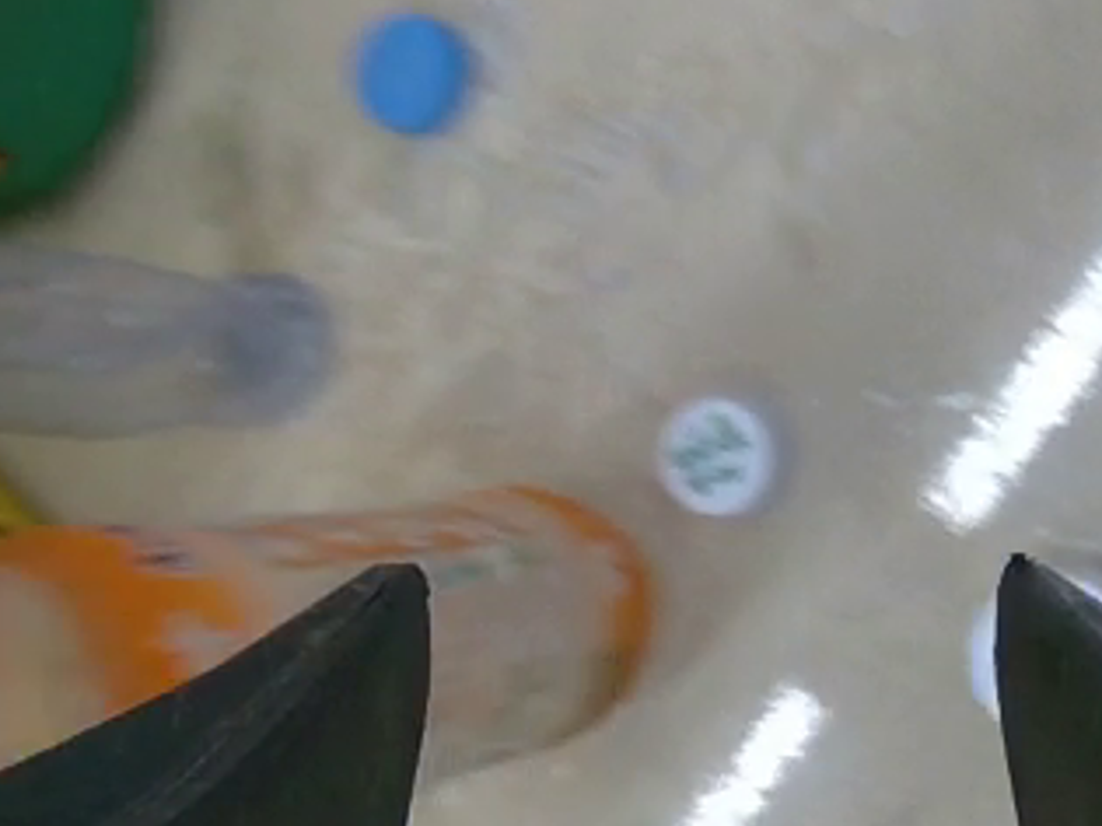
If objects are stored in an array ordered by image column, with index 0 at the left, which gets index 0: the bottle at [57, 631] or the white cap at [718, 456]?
the bottle
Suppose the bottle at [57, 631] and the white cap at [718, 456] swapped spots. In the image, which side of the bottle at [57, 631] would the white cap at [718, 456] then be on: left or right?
left
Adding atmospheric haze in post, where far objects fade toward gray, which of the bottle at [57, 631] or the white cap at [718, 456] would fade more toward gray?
the white cap
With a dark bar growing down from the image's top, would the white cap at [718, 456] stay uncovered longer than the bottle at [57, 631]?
no
